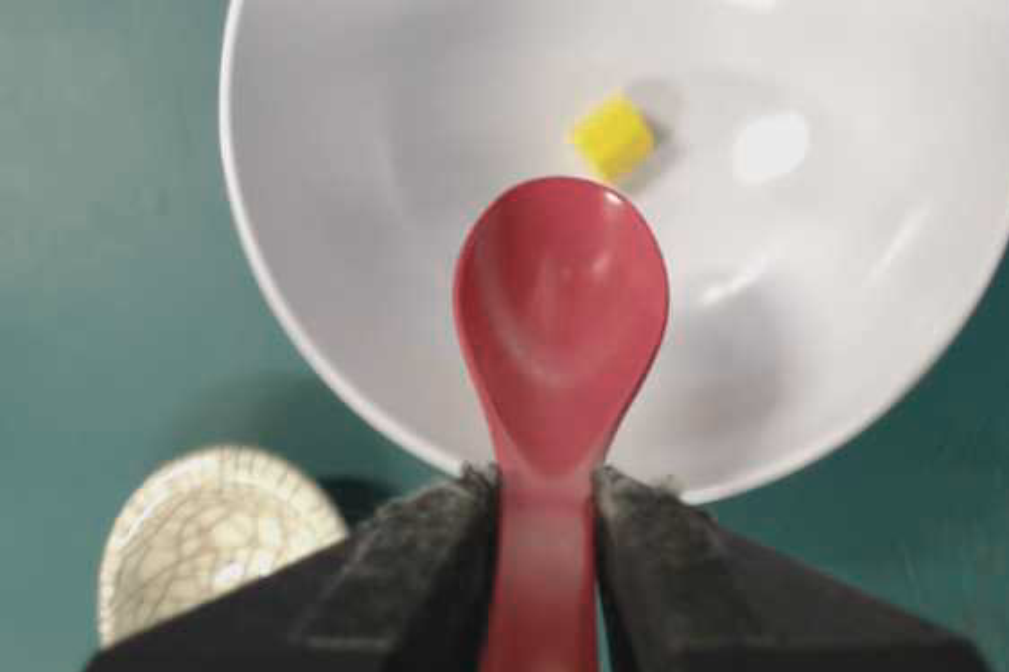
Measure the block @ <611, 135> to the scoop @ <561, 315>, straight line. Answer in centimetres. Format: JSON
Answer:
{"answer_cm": 8.4}
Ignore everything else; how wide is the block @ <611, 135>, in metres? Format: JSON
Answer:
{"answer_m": 0.016}
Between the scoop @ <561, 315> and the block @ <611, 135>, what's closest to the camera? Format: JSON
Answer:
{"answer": "scoop"}
